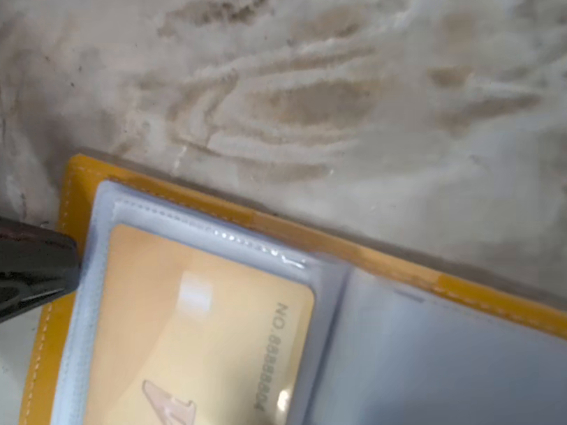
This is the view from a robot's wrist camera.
Input: checking depth order, point 59,86 or point 484,3 nearer the camera? Reply in plain English.
Output: Pretty sure it's point 484,3.
Input: Give the depth of the gold card seen at 194,371 relative to the camera. Roughly is fine. Reply in plain English.
Output: About 113mm.
Input: I'd like the distance from the camera to point 547,193. Roughly is fine. Reply in plain English.
Output: About 100mm from the camera.
Input: Let me know the depth of point 98,130. Roughly is fine. Reply in plain English.
Output: 127mm from the camera.
Input: Which is at less depth: point 450,12 or point 61,314? Reply in plain English.
Output: Point 450,12 is nearer the lens.
Input: Less than 280mm from the camera: is that where point 188,375 is?
Output: yes
Input: How far would I have to move to get from point 450,12 to the gold card seen at 194,371 in a straight line? Roughly is fine. Reply in plain English.
Output: approx 94mm
Input: How far would I have to move to get from point 547,193 to point 188,375 in a straight line? Roughly is fine. Reply in plain English.
Output: Estimated: 87mm.
